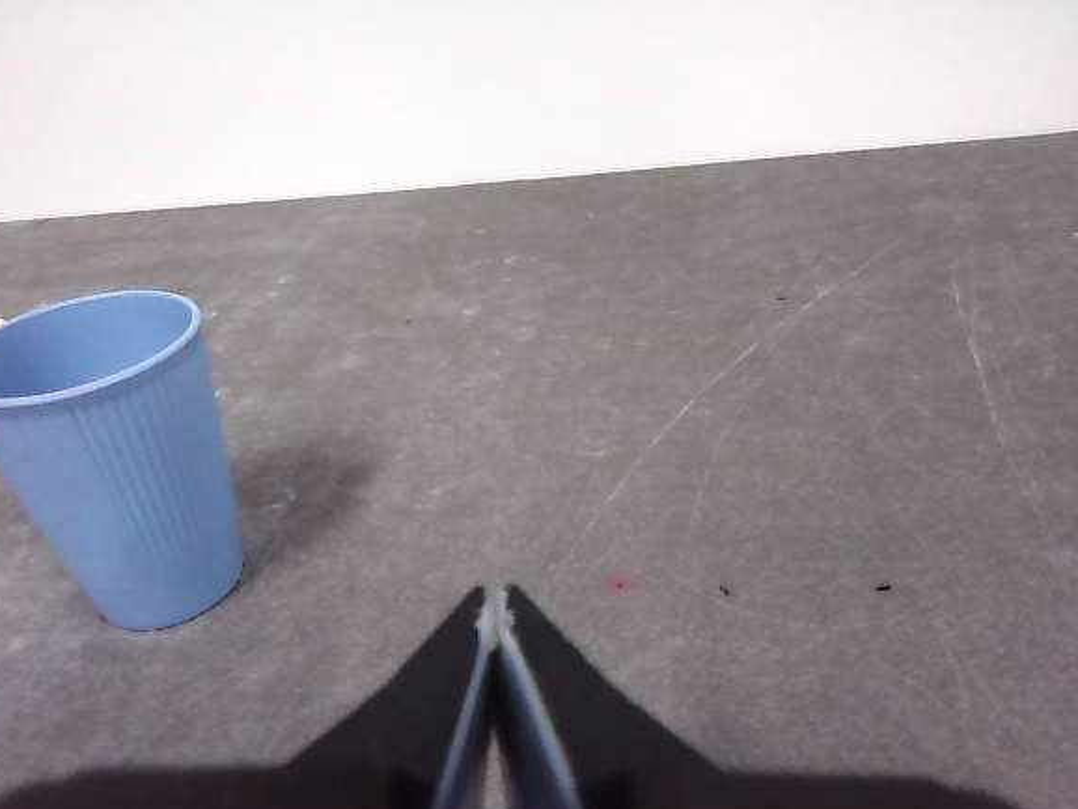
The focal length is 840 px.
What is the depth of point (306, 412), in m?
0.437
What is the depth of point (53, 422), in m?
0.238
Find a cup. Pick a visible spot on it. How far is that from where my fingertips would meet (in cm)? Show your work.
Where the fingertips would meet: at (495, 606), depth ≈ 13.4 cm
Cup: at (110, 453), depth ≈ 25.3 cm
Forward = object depth - fingertip depth = 25.3 - 13.4 = 11.9 cm
Right of the fingertips ≈ -11.5 cm
Down from the fingertips ≈ -2.3 cm
Straight-line distance = √(forward² + right² + down²) = √(11.9² + (-11.5)² + (-2.3)²) = 16.7 cm
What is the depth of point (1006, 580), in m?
0.281
